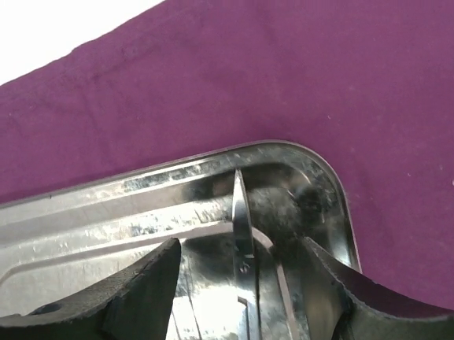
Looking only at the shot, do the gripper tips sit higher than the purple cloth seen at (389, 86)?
No.
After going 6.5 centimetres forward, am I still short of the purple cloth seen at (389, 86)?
No
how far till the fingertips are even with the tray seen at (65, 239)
In the pointing direction, the distance still to close between the jaws and the tray is 1 centimetre.
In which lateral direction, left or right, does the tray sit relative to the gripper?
The lateral correction needed for the tray is to the left.
